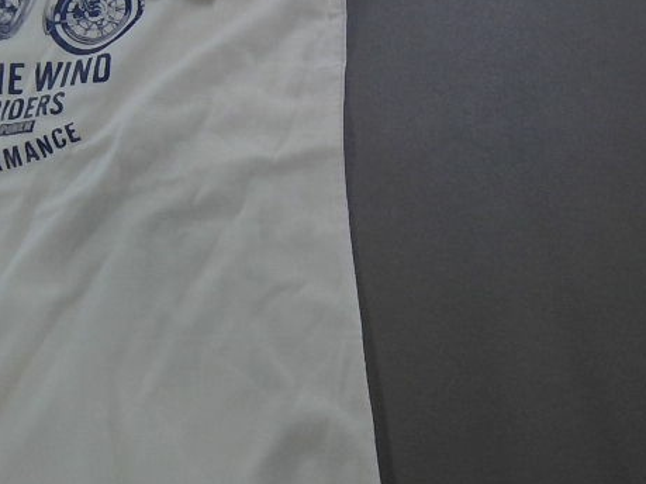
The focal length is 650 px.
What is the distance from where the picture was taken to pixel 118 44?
0.32 meters

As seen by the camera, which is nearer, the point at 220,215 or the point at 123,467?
the point at 123,467

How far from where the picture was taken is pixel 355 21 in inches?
12.42

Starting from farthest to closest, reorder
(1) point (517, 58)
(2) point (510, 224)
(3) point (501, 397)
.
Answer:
(1) point (517, 58) → (2) point (510, 224) → (3) point (501, 397)

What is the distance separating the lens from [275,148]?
0.30 metres

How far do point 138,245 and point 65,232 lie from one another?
35 millimetres

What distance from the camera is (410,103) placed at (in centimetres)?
29.9

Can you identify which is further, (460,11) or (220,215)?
(460,11)

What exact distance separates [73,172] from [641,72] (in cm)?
26.3

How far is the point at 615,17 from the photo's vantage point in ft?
0.99

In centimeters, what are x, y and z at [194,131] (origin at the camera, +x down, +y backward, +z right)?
(-5.2, -30.2, -6.0)

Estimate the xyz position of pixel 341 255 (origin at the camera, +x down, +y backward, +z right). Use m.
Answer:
(0.006, -0.279, 0.008)

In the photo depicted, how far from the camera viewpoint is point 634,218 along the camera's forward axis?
274 millimetres

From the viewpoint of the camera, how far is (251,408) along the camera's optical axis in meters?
0.26

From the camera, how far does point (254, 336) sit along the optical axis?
0.889 feet

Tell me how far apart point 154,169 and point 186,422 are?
0.371 feet

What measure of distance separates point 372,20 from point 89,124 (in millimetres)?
145

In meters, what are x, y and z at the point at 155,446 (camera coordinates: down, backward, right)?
(0.081, -0.260, -0.066)

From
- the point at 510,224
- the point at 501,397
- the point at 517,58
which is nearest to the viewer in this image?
the point at 501,397

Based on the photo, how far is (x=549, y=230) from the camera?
0.28m

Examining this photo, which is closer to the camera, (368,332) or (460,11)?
(368,332)

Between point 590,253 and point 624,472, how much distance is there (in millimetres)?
84

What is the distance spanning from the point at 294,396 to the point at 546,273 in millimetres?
114
